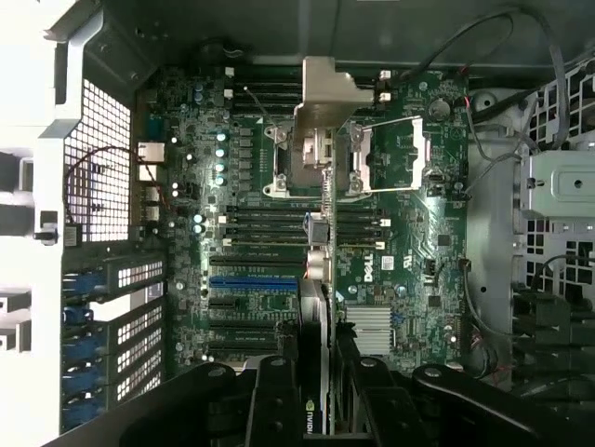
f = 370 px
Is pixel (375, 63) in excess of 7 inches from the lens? Yes.
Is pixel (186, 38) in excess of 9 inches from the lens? Yes.
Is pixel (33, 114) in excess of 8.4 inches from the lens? Yes.
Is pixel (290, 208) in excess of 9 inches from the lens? Yes.
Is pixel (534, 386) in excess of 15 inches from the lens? No.
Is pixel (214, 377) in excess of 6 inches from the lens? No.
